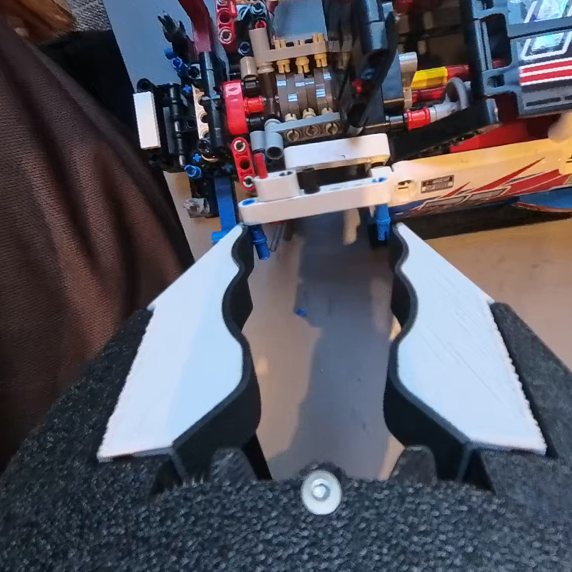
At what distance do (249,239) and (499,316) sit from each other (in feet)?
0.271

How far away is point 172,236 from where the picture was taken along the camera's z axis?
8.21 inches

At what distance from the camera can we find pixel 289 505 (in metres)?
0.053

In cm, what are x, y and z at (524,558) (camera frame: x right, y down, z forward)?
(3.0, 3.4, 4.5)

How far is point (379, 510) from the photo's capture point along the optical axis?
0.166 feet

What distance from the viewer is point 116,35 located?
0.187 meters

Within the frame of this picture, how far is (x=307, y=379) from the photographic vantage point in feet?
0.630

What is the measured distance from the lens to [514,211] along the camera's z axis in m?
0.157

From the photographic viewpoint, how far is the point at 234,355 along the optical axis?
8.1cm

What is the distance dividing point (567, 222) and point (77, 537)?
211mm

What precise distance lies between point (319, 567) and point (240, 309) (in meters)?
0.067

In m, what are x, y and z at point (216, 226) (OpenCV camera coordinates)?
(-0.035, -0.032, 0.191)

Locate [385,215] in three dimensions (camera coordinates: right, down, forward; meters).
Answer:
(0.038, -0.027, 0.131)

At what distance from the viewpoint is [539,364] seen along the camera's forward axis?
2.87 inches

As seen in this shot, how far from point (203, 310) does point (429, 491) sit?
6.4 centimetres

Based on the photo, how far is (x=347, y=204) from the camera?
125 mm
